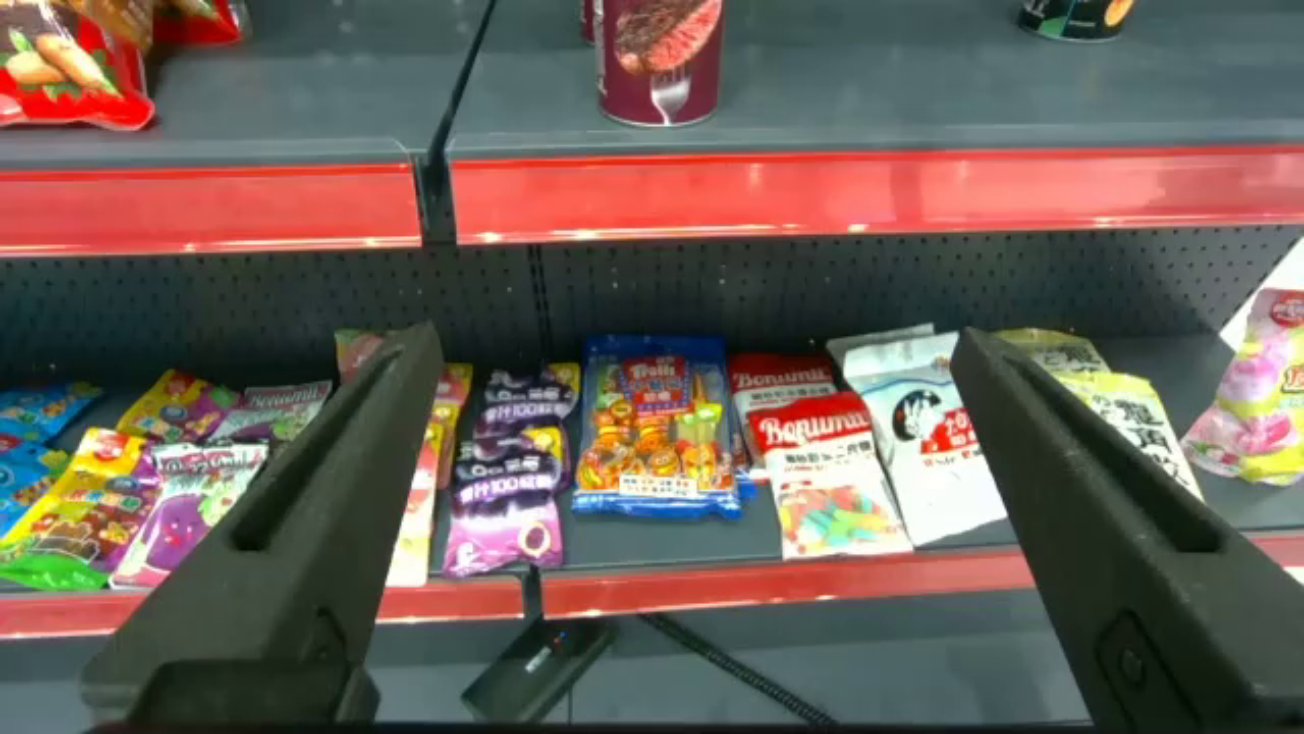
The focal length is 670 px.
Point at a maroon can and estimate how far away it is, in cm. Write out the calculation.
Location: (659, 39)
Edge pixels: (600, 63), (720, 63)
Span in pixels = 720 − 600 = 120 px
True span ≈ 6.1 cm
Depth = focal length × true span / span in pixels = 670 × 6.1 / 120 = 34.1 cm
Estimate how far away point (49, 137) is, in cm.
34.6
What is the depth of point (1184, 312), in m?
0.835
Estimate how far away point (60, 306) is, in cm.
73.7
